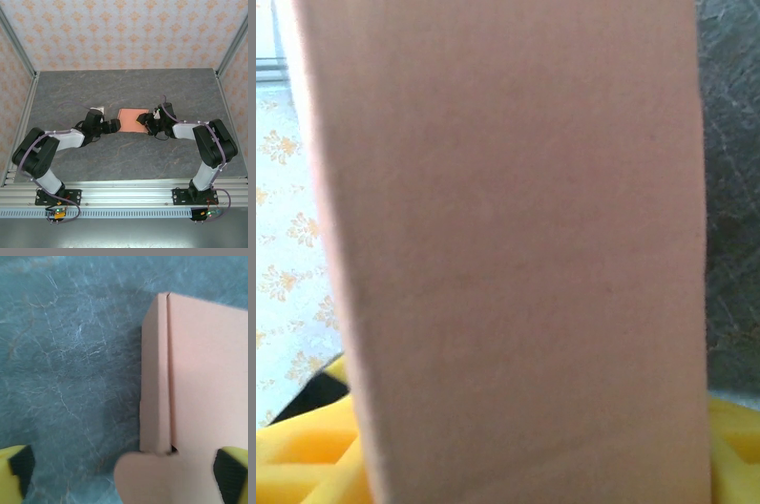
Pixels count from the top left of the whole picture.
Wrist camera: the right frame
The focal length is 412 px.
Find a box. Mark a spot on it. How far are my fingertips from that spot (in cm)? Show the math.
Where the fingertips would meet: pixel (541, 402), depth ≈ 9.3 cm
Box: pixel (514, 252), depth ≈ 4.7 cm
Ahead = object depth − fingertip depth = 4.7 − 9.3 = -4.6 cm
Right of the fingertips ≈ -0.3 cm
Down from the fingertips ≈ -3.5 cm
Distance = √(ahead² + right² + down²) = √((-4.6)² + (-0.3)² + (-3.5)²) = 5.8 cm
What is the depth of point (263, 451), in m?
0.062
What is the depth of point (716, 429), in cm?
6.8
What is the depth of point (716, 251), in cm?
9.2
